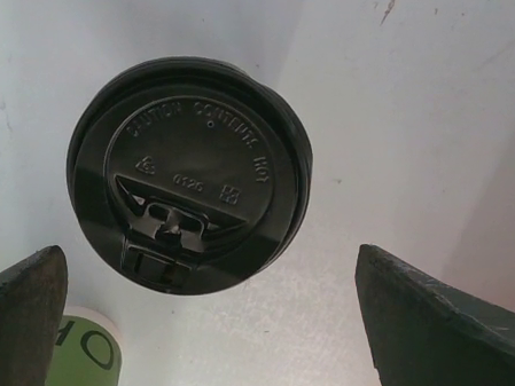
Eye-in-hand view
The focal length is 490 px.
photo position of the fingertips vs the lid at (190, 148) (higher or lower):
Lower
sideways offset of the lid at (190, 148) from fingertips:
Left 7 millimeters
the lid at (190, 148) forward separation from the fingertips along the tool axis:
36 millimeters
